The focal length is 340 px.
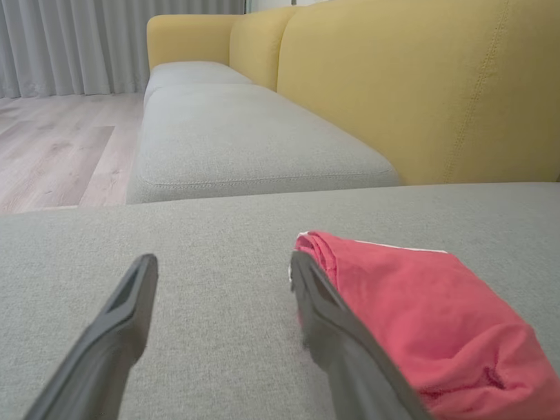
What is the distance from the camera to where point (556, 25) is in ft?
2.06

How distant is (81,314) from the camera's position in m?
0.24

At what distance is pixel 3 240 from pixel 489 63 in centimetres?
78.7

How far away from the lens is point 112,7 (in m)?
3.04

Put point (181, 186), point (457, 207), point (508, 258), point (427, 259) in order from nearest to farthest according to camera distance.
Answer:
point (427, 259)
point (508, 258)
point (457, 207)
point (181, 186)

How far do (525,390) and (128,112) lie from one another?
2.85 meters

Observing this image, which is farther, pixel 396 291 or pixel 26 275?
pixel 26 275

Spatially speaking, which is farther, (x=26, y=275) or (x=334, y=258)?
(x=26, y=275)

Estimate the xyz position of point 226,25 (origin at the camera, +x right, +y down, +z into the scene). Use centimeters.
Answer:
(-40.8, -139.5, 259.1)

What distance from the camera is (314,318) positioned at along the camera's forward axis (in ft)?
0.27

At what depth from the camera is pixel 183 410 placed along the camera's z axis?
0.628 ft

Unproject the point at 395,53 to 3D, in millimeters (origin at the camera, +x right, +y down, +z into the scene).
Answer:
(256, -354, 836)

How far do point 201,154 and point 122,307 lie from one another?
63.0 centimetres

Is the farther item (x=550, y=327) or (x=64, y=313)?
(x=550, y=327)

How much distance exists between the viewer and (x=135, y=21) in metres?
3.16

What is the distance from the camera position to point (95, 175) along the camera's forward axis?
1.43 m

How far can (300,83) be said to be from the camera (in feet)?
4.46

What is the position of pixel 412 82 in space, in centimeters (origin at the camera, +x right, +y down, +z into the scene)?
(27.3, -26.8, 78.1)

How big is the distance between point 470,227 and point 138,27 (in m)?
3.67

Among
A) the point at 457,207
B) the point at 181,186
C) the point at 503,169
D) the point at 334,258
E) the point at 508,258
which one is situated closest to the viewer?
the point at 334,258

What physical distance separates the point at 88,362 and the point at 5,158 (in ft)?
6.80

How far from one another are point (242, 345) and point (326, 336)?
0.18 metres

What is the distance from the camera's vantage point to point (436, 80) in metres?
0.72
